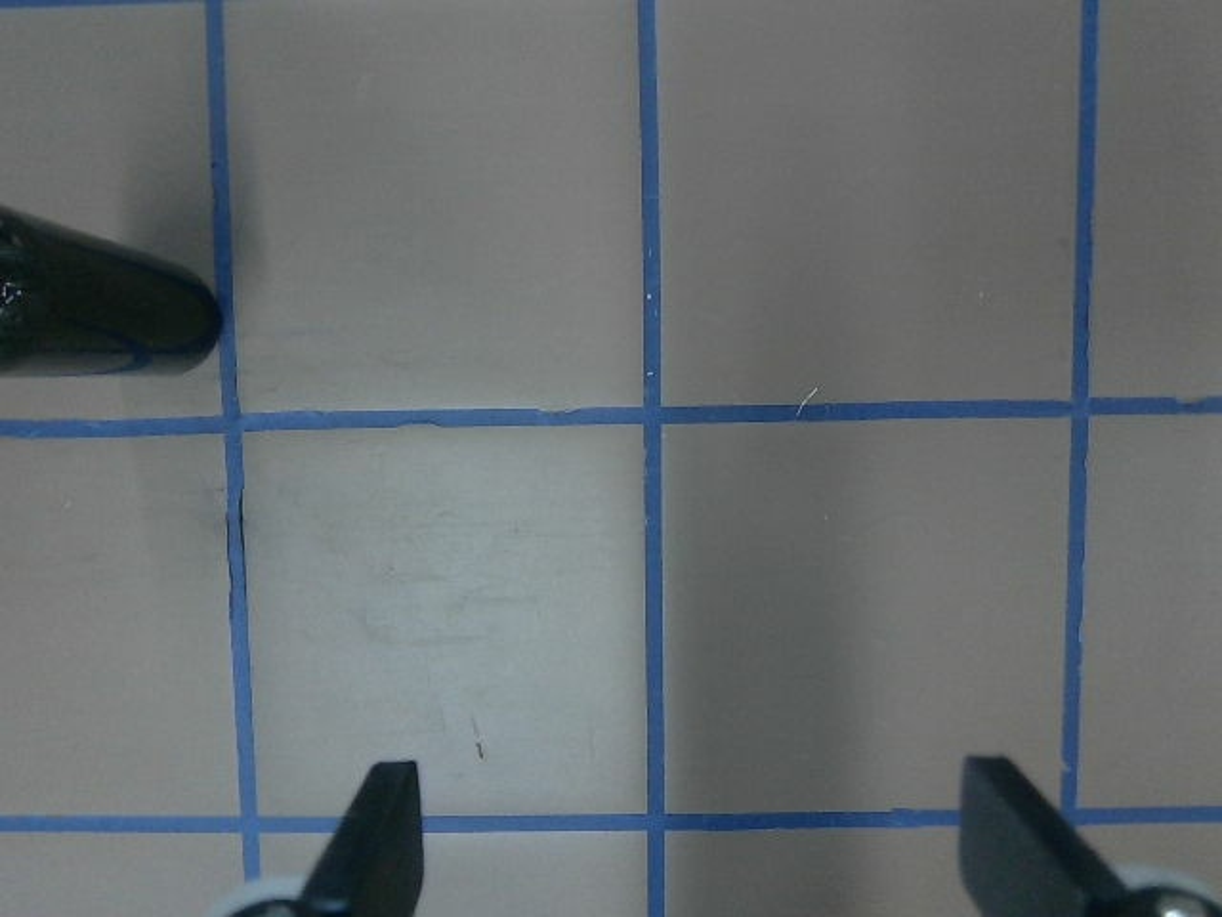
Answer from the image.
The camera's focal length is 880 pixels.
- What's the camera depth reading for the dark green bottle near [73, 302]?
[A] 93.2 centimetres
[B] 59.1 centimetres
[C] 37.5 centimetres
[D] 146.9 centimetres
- [C]
